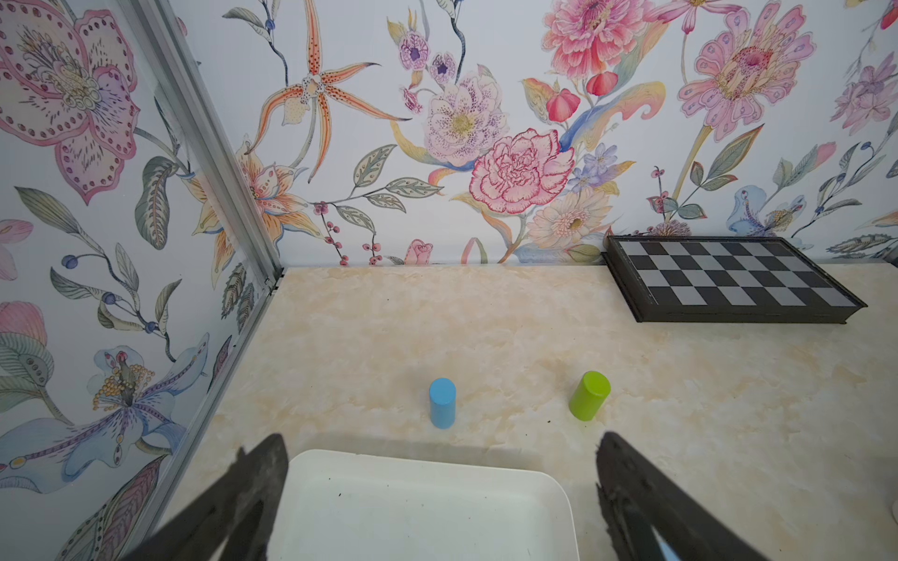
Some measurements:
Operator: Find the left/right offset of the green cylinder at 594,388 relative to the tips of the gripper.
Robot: 16.3 centimetres to the right
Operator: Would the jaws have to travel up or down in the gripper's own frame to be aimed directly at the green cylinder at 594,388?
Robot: down
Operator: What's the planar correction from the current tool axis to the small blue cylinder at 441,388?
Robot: 0.4 centimetres to the left, then 17.2 centimetres down
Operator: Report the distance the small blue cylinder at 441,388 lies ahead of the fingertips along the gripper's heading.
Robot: 19.1 centimetres
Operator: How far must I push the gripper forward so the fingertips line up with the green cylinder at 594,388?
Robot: 19.1 centimetres
